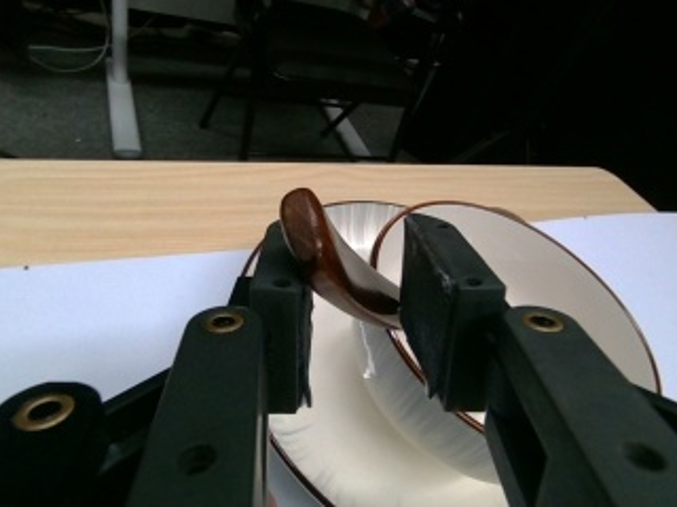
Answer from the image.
1. From the camera, how far is point [354, 379]? [cm] Leave out the unit.
20.5
2. closer one? the spoon handle at [343, 277] / point [94, 66]
spoon handle at [343, 277]
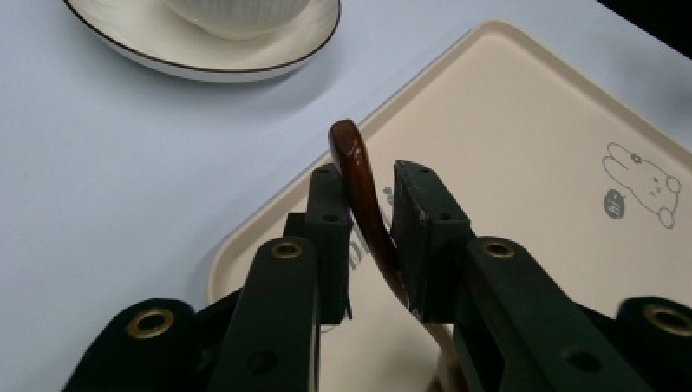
3. From the camera, how far is the handle at [365, 195]? [cm] Leave out the unit.
9.3
4. closer one? point [297, 75] / point [430, 373]
point [430, 373]
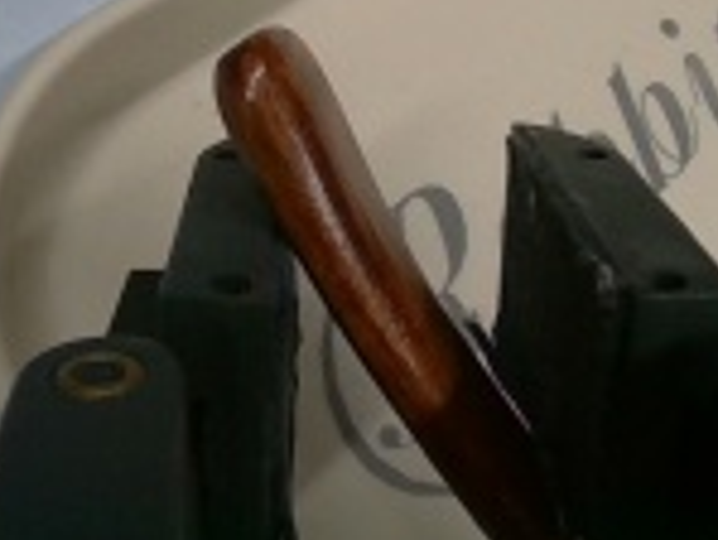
5. From the camera, how far is the handle at [334, 204]? [cm] Leave out the unit.
8.7
6. closer one? point [166, 142] / point [686, 98]
point [166, 142]
